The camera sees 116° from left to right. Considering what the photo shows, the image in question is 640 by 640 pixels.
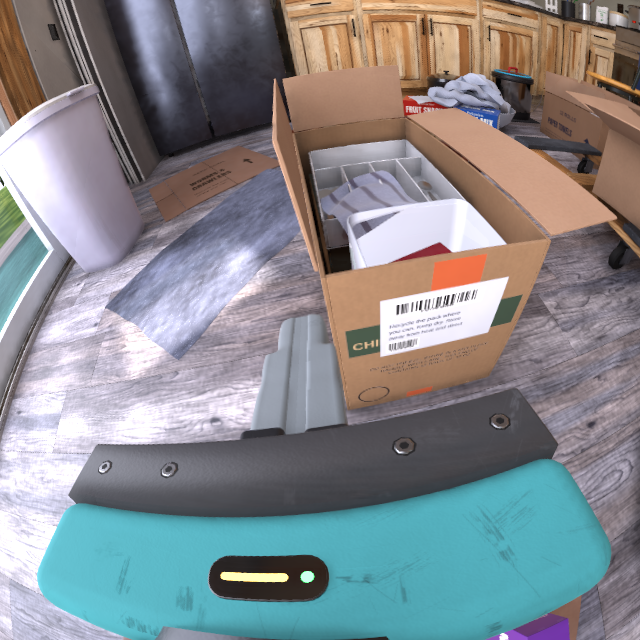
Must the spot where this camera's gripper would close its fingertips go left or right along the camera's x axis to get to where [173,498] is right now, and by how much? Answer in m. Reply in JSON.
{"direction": "left", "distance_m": 0.023}

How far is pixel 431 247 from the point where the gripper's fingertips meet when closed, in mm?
377

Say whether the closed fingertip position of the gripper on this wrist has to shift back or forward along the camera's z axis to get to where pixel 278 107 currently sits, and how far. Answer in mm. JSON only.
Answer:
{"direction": "forward", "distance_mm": 168}

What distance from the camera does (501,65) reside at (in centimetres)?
156.9

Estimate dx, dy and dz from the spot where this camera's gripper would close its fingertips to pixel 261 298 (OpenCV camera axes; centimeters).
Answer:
(-13.2, -5.8, 59.0)

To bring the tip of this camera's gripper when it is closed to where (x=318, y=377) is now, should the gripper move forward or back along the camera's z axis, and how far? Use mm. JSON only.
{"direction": "back", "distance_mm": 50}

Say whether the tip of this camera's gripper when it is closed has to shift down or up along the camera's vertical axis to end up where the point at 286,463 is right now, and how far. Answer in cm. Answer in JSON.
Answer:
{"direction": "down", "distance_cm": 2.1}

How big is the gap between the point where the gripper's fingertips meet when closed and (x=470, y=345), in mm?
357

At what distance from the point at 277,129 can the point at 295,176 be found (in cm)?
8.3

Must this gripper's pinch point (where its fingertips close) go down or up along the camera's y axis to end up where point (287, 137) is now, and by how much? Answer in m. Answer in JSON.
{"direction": "up", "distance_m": 0.233}

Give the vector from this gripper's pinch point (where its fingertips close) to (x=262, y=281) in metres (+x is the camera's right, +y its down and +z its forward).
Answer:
(-0.138, -0.103, 0.628)

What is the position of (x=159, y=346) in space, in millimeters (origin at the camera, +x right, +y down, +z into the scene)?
(-388, 64, 696)

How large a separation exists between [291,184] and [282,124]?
0.147 metres

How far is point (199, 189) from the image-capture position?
4.102 ft

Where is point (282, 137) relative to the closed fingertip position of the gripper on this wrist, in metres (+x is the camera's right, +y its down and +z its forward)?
(-0.027, -0.172, 0.100)

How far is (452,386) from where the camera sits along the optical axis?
52.4 cm

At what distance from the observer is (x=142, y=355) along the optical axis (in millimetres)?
687

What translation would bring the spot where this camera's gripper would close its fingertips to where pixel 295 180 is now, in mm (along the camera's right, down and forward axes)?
(-17, -140, 130)

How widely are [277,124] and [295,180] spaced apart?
61mm

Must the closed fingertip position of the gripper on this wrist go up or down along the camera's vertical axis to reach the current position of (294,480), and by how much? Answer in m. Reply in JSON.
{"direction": "down", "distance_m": 0.023}
